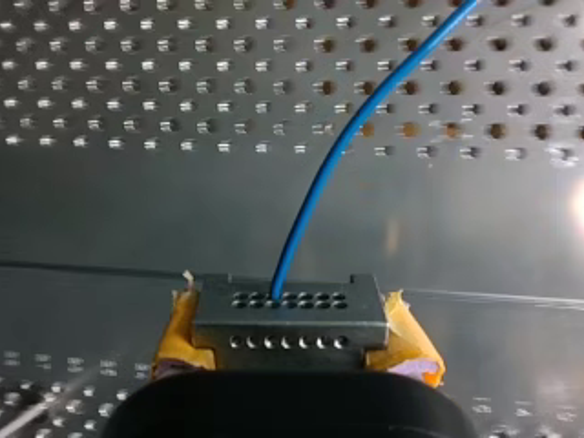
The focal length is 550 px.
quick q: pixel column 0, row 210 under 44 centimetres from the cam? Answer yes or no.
Yes.
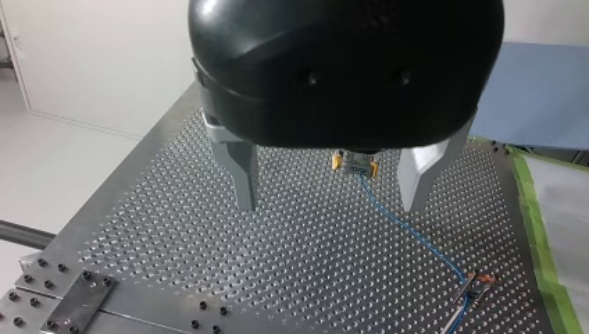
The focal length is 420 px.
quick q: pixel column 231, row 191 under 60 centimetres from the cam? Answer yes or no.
No.
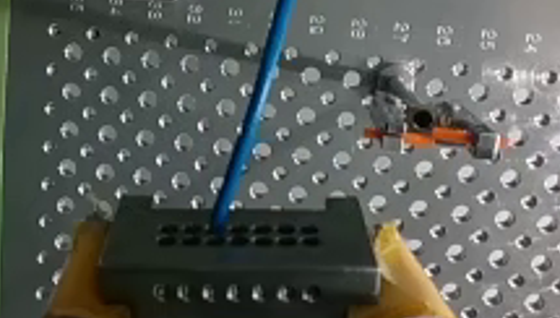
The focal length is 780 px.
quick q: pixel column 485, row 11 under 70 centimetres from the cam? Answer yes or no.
Yes.
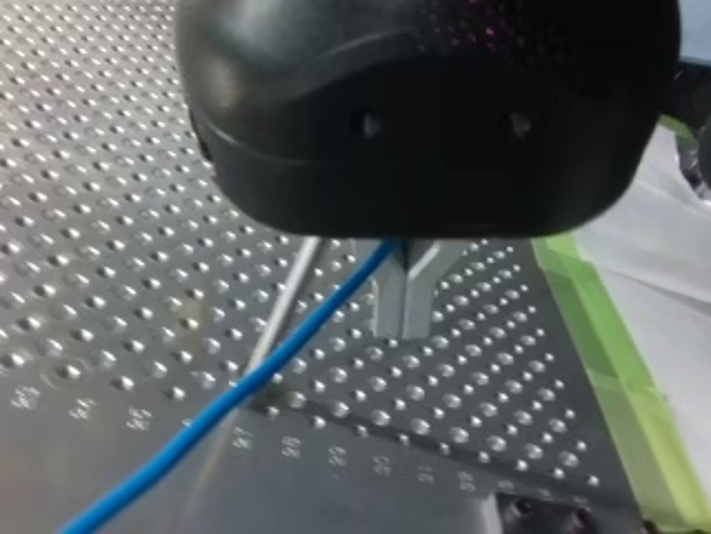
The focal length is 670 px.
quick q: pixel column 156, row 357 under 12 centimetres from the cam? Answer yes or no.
No.
